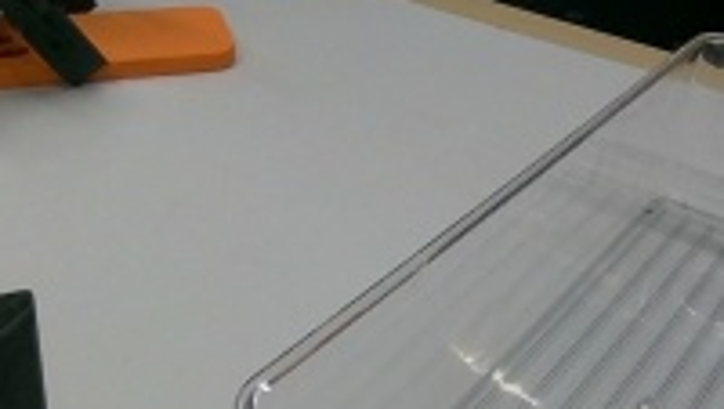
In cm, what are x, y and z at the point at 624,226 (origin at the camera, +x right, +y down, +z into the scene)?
(10.3, 0.9, 31.4)

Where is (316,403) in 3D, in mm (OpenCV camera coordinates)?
(-10, 42, 162)

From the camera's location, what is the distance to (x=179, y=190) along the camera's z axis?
335 mm

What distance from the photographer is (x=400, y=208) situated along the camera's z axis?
1.086 feet

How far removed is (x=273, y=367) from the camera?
14.6cm

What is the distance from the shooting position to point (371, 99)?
1.371 feet

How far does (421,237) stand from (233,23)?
24.3cm

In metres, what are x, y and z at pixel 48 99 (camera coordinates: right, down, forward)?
(-0.160, -0.053, 0.400)

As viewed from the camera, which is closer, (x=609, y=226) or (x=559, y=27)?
(x=609, y=226)

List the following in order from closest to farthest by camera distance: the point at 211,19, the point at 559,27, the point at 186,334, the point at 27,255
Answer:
the point at 186,334 < the point at 27,255 < the point at 211,19 < the point at 559,27

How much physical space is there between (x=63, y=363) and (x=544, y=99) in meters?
0.286

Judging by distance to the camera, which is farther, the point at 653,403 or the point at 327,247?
the point at 327,247

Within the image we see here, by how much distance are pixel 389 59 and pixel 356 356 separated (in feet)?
1.034

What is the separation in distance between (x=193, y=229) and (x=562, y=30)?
0.359m

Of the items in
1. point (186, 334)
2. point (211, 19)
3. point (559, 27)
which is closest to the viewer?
point (186, 334)

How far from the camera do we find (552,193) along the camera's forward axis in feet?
0.758

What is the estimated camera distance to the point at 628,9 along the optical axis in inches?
73.14

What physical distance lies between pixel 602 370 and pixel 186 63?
27.9 cm

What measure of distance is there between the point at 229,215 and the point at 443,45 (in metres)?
0.215

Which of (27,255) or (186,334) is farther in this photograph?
(27,255)

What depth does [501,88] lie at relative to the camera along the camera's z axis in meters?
0.437

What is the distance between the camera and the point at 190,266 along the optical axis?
29.1cm

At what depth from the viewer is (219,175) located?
346mm
